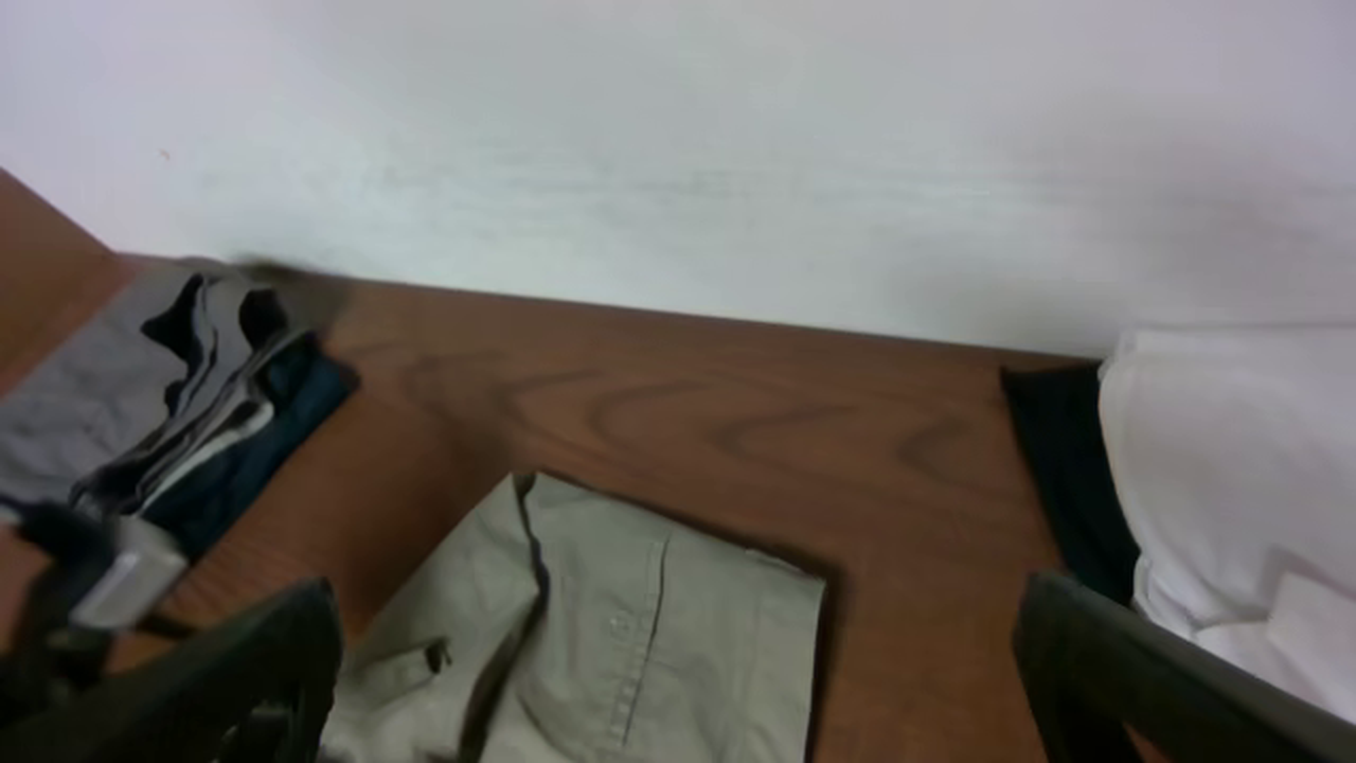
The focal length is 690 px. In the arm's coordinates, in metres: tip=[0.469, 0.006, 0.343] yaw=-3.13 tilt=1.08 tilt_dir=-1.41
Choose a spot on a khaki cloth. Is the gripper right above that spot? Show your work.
Khaki cloth: pixel (590, 636)
Going straight down, the gripper lands: below the picture
Offset right in the picture ≈ -0.159 m
Offset up in the picture ≈ 0.103 m
Picture right, in the arm's axes = (cos(yaw), sin(yaw)) = (cos(-3.13), sin(-3.13)) = (-1.000, -0.012)
Picture up, in the arm's axes = (-sin(yaw), cos(yaw)) = (0.012, -1.000)
Move = offset right * picture right + offset up * picture up = -0.159 * (-1.000, -0.012) + 0.103 * (0.012, -1.000) = (0.160, -0.101) m
New position = tip + move = (0.469, 0.006) + (0.160, -0.101) = (0.629, -0.095) m
Distance to move = sqrt(0.160^2 + (-0.101)^2) = 0.189 m
Lined up (within 0.02 m)? 0.189 >= 0.02, so no
